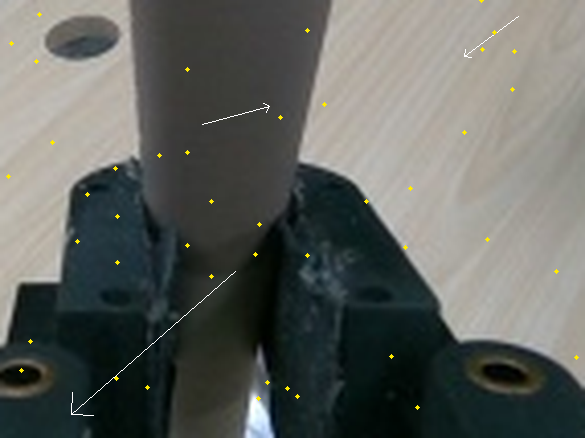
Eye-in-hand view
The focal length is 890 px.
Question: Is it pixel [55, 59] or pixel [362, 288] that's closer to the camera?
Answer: pixel [362, 288]

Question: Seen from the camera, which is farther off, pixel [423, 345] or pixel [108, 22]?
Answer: pixel [108, 22]

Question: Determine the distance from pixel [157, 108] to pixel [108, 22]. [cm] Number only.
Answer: 51.7

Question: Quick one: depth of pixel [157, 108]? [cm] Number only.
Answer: 7.8

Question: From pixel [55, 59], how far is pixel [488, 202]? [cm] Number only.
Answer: 26.9

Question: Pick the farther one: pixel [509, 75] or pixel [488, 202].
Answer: pixel [509, 75]

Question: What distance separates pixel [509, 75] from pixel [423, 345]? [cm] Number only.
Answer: 48.9

